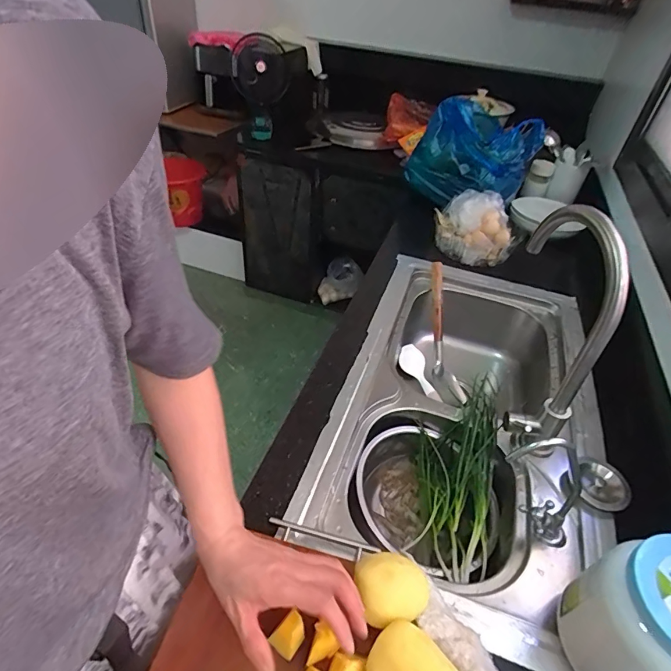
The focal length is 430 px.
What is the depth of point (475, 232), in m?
1.03
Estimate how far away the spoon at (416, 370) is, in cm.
100.9
